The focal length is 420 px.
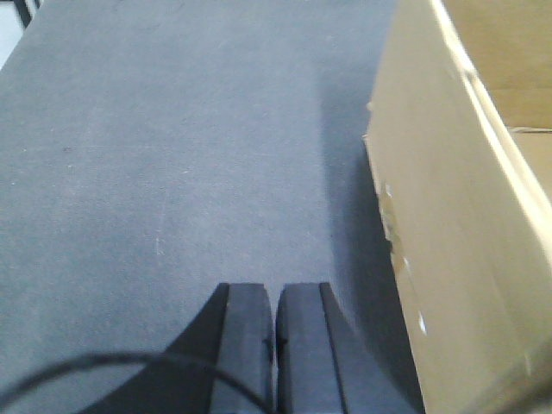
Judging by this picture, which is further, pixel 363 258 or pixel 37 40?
pixel 37 40

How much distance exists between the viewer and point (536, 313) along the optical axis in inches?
6.46

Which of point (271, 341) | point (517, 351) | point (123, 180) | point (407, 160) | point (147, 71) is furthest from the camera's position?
point (147, 71)

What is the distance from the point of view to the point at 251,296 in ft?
0.31

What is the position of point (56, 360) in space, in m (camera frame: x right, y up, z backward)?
(-0.152, -0.126, -0.313)

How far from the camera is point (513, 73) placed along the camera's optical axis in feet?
1.41

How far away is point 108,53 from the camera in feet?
1.88

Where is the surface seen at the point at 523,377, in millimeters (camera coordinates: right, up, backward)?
(106, -78, -176)

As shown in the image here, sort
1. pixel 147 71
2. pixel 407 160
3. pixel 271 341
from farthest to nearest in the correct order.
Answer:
pixel 147 71 → pixel 407 160 → pixel 271 341

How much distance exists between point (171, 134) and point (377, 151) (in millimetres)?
223

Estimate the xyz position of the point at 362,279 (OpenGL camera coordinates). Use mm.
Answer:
(83, -78, -364)

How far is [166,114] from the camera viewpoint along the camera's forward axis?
498mm

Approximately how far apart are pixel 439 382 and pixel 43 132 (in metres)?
0.45

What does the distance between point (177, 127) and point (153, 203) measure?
0.11 meters

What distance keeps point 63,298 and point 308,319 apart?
314mm

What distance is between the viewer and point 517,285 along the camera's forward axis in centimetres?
17.6

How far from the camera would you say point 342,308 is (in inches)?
13.63

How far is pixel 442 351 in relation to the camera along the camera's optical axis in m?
0.26

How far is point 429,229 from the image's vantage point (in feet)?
0.92

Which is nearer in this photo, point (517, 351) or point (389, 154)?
point (517, 351)

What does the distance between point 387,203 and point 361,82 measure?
0.23 metres

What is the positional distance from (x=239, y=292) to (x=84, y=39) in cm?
60.2
